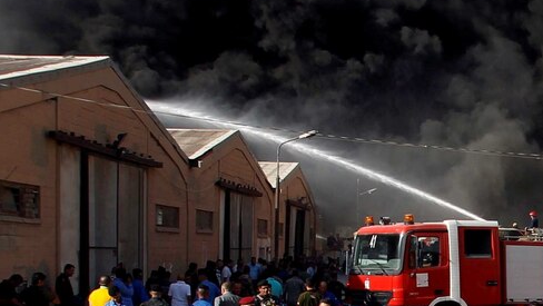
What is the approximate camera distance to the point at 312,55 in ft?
148

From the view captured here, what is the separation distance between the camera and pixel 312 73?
45.2 metres

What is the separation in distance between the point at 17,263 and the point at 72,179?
2595 mm

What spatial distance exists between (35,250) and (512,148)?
27.8 meters

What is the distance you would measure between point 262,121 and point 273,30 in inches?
173

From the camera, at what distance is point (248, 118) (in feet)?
143

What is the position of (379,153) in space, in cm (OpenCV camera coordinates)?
(479, 0, 4167)

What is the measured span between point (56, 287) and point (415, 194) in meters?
25.0

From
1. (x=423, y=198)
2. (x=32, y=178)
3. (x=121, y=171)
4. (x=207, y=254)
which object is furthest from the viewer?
(x=423, y=198)

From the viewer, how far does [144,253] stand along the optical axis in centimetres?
1979

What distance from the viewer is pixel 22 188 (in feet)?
49.0

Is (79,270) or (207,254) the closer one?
(79,270)

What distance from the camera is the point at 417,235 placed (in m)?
15.7

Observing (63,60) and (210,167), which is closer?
(63,60)

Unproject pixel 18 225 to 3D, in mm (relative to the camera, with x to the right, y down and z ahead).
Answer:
(-3791, 1093, 14623)

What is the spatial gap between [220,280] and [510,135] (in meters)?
22.5

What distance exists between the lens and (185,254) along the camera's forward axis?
72.7ft

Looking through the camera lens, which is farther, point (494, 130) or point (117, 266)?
point (494, 130)

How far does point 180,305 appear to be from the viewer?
1457 centimetres

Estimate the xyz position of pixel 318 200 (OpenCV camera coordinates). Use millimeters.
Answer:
(2182, 2208, 43710)

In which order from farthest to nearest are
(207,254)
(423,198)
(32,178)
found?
1. (423,198)
2. (207,254)
3. (32,178)

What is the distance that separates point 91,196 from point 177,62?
28.1 meters

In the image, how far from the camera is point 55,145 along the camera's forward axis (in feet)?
52.3
